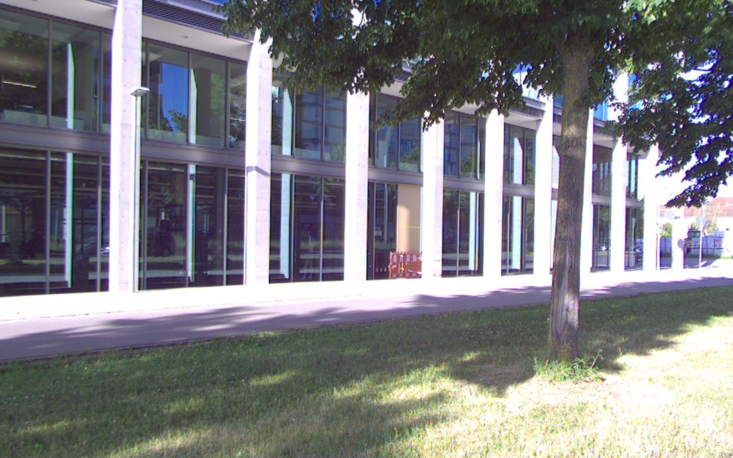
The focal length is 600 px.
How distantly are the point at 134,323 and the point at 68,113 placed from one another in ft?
31.9

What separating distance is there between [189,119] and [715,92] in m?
14.7

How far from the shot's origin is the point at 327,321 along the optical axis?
10224 millimetres

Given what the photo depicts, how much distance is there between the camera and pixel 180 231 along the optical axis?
1661cm

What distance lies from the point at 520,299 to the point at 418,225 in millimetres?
9003

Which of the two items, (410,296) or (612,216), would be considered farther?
(612,216)

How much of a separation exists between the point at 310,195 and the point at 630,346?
71140mm

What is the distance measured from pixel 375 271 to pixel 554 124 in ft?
35.7

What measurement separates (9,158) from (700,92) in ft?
84.3

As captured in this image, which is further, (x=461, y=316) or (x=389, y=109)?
(x=461, y=316)

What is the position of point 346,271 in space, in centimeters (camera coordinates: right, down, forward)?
(-65, 131, 1901)

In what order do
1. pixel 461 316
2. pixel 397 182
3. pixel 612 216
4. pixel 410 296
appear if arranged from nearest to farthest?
1. pixel 461 316
2. pixel 410 296
3. pixel 397 182
4. pixel 612 216

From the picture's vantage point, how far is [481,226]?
29.0 meters

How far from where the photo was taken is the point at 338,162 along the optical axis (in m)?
20.6

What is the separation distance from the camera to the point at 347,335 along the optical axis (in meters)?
9.16

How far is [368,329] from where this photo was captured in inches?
387

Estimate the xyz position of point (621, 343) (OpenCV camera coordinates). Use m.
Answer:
(3.57, 1.55, 8.53)

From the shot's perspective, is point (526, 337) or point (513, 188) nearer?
point (526, 337)

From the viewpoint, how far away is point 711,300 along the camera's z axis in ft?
49.5

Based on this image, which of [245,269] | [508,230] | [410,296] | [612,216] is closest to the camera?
[410,296]

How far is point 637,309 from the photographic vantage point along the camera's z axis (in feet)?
42.2

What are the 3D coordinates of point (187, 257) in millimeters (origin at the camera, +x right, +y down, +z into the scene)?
(-5788, 905, 18978)

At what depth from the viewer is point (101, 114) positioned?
1523 centimetres
